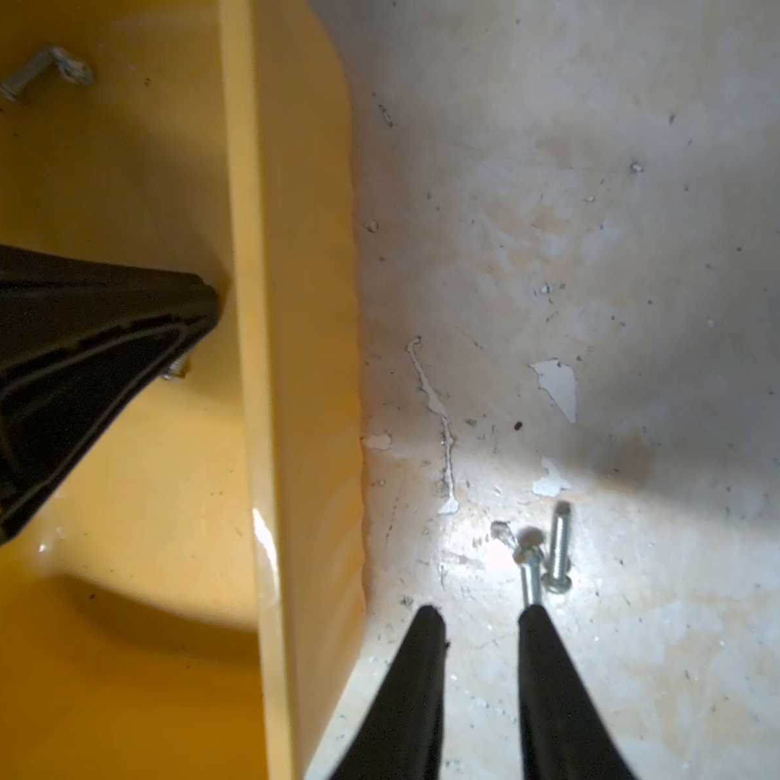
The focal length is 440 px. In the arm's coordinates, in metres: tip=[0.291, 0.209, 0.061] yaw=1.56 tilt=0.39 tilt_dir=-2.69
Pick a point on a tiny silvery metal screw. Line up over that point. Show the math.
Tiny silvery metal screw: pixel (555, 578)
Spot straight below the gripper: (498, 530)
Gap right in the picture ≈ 0.019 m
Gap up in the picture ≈ -0.014 m
Picture right, in the arm's axes = (cos(yaw), sin(yaw)) = (cos(1.56), sin(1.56)) = (0.011, 1.000)
Picture up, in the arm's axes = (-sin(yaw), cos(yaw)) = (-1.000, 0.011)
Move = gap right * picture right + gap up * picture up = 0.019 * (0.011, 1.000) + (-0.014) * (-1.000, 0.011) = (0.014, 0.019) m
New position = tip + move = (0.291, 0.209) + (0.014, 0.019) = (0.305, 0.228) m
Length of the move = sqrt(0.014^2 + 0.019^2) = 0.024 m
Lined up already (within 0.02 m)? 0.024 >= 0.02, so no
